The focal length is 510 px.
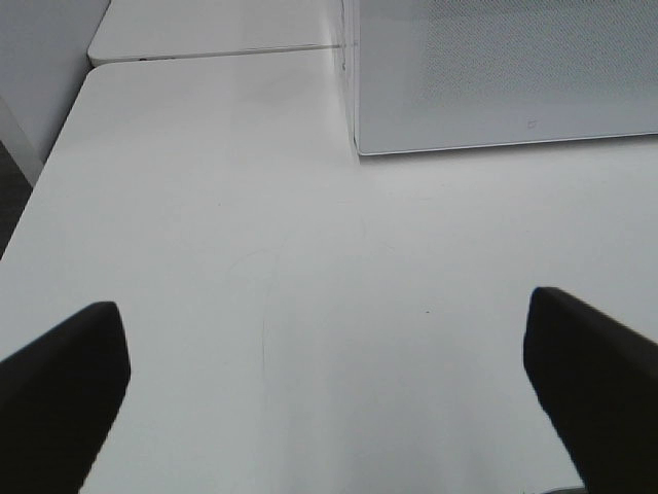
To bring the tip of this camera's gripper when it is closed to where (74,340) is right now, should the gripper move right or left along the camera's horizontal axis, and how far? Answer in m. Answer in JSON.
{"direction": "left", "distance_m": 0.048}

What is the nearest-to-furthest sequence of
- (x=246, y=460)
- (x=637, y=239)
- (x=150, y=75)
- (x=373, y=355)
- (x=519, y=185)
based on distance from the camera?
(x=246, y=460)
(x=373, y=355)
(x=637, y=239)
(x=519, y=185)
(x=150, y=75)

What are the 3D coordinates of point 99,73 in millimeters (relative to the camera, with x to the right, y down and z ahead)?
(-308, -204, 691)

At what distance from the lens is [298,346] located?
38.9 centimetres

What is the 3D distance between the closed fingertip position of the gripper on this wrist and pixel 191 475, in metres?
0.261

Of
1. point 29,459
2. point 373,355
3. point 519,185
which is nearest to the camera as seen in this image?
point 29,459

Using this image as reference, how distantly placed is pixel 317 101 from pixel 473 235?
268 millimetres

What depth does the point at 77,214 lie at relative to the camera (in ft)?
1.659

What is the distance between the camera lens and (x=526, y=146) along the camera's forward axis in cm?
53.0

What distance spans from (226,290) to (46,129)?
1.163 ft

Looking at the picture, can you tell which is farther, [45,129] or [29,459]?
[45,129]

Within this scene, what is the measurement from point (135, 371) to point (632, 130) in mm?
506

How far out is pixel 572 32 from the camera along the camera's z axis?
42.5 cm

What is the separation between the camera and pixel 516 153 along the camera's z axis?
0.524 meters

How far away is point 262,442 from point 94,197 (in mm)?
317

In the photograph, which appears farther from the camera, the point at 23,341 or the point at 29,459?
the point at 23,341

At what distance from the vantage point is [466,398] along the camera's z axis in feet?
1.161

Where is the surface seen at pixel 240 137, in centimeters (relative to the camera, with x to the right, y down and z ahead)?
(-9.9, -9.9, 57.5)

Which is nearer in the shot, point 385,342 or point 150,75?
point 385,342

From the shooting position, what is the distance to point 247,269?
0.444 metres

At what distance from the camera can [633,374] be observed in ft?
0.284

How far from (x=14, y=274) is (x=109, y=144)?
0.186m

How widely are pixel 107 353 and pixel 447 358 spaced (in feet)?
1.005

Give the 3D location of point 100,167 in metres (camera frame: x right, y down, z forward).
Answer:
(-0.246, -0.062, 0.554)

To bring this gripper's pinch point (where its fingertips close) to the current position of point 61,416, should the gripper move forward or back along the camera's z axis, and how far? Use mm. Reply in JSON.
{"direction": "back", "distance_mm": 28}

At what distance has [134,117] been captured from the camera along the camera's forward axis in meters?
0.615

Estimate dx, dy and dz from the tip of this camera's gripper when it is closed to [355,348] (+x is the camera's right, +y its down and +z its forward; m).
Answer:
(0.021, 0.062, 0.265)
